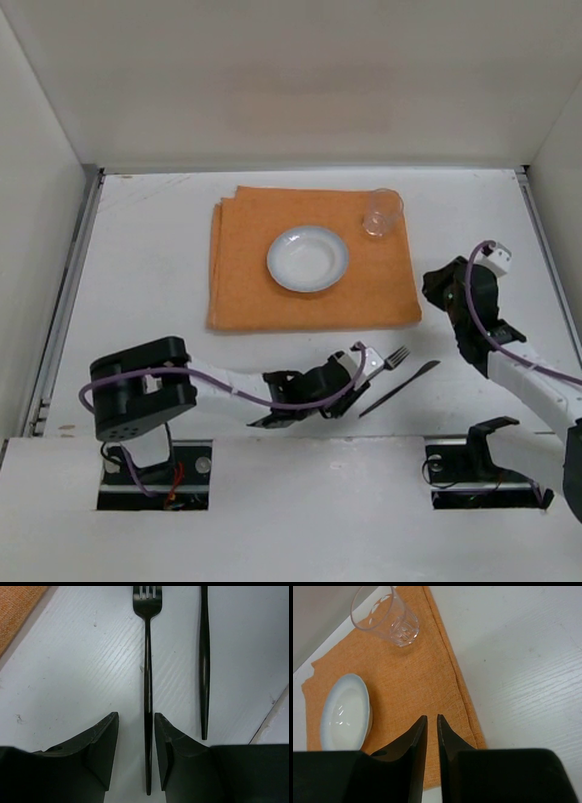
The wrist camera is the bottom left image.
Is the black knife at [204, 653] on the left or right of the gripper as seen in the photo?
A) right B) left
A
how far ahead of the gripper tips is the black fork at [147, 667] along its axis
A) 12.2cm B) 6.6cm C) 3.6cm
C
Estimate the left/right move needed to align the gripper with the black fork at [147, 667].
Right by 0.8cm
